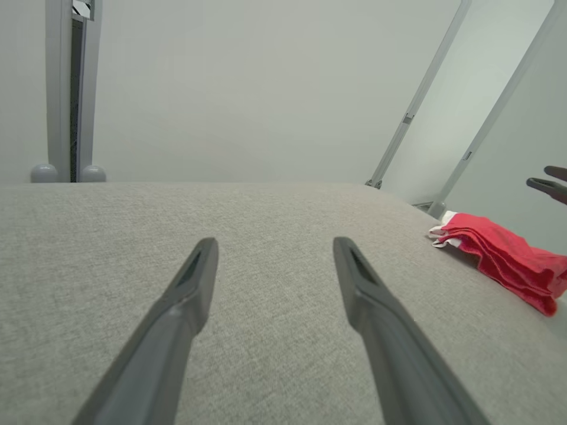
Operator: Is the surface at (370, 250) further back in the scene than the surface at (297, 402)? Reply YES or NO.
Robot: YES
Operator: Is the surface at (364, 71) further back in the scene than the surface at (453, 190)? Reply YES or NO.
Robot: NO
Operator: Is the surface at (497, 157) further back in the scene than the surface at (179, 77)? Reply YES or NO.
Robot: YES
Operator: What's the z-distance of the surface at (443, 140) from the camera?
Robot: about 1.203 m
